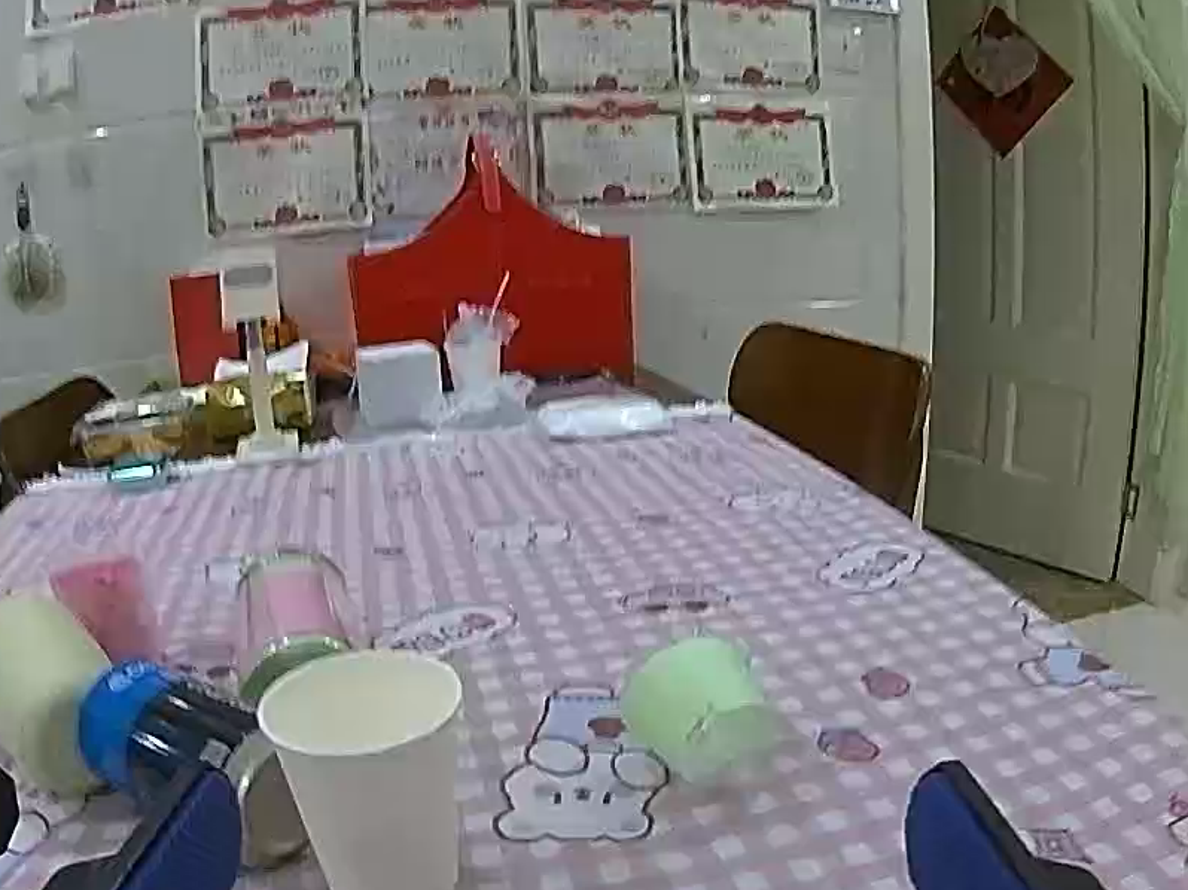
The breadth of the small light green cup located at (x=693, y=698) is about 5.8 cm.
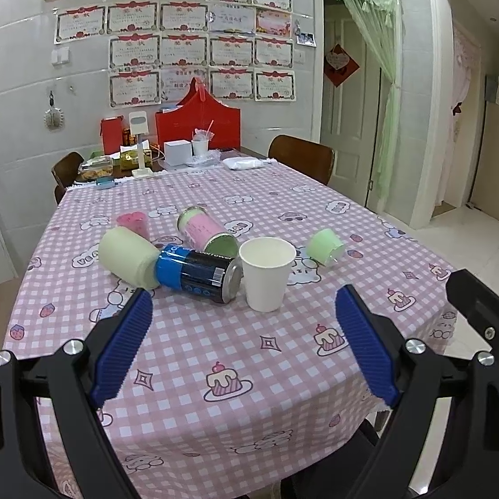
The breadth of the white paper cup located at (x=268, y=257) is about 5.8 cm.
